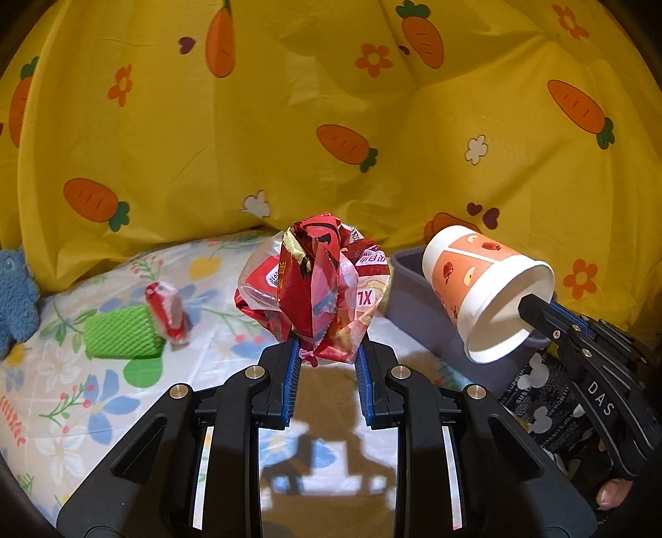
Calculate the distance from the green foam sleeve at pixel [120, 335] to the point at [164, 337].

Approximately 6.1 centimeters.

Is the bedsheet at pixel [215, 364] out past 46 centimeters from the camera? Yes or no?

No.

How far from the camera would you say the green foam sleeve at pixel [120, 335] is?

Maybe 21.3 centimeters.

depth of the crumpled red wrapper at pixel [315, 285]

I'd say 8.9 centimeters.

